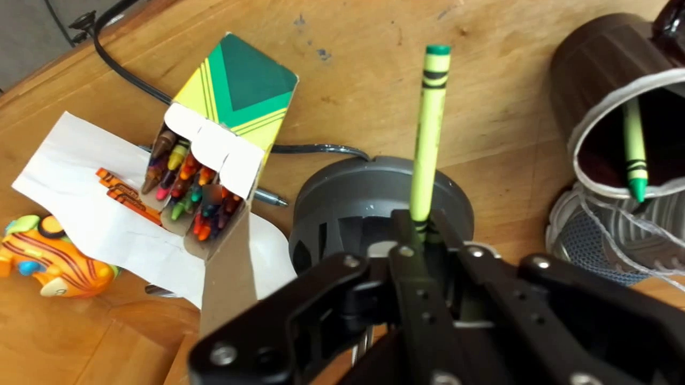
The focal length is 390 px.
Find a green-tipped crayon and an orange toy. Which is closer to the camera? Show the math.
Green-tipped crayon: pixel (634, 139), depth ≈ 19.7 cm
Orange toy: pixel (59, 262), depth ≈ 43.5 cm
Depths: 19.7 < 43.5
Closer: green-tipped crayon
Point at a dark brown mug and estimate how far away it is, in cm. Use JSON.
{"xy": [604, 69], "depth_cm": 19.0}
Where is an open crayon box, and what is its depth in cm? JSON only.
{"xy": [257, 91], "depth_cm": 24.3}
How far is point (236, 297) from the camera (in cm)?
19.6
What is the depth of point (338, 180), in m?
0.32
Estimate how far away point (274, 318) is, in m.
0.10
